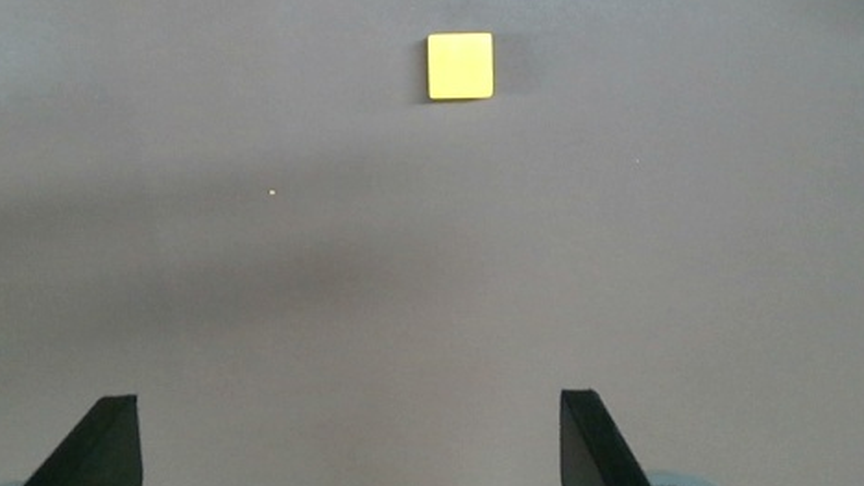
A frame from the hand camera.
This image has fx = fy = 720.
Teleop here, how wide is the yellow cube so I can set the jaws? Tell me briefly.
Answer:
49 mm wide.
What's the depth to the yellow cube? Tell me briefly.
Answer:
The camera is 556 mm from the yellow cube.
